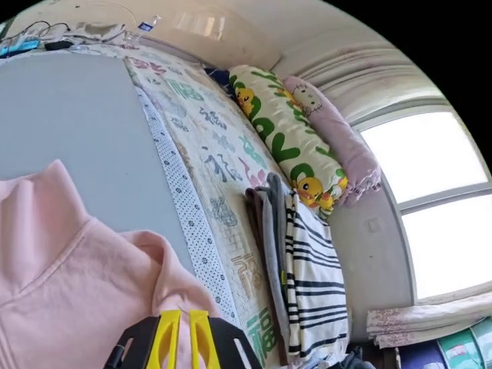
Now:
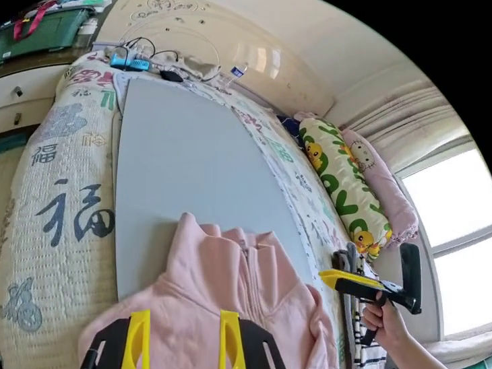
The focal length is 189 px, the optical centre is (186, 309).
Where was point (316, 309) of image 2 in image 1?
[158, 272]
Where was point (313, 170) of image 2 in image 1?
[243, 115]
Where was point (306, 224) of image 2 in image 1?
[194, 155]
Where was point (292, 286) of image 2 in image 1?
[71, 238]
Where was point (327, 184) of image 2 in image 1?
[260, 128]
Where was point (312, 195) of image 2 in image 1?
[226, 132]
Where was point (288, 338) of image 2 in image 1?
[67, 339]
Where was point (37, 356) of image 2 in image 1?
out of view
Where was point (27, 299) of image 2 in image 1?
out of view
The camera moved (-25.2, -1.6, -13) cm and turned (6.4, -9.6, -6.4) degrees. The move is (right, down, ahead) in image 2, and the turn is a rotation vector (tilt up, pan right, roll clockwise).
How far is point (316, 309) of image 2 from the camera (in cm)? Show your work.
Same point in image 1: (158, 272)
Lens distortion: too large to triangulate
Depth by eye ≈ 32.4 cm
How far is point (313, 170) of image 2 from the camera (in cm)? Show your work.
Same point in image 1: (243, 115)
Lens distortion: too large to triangulate
Depth by eye ≈ 73.1 cm
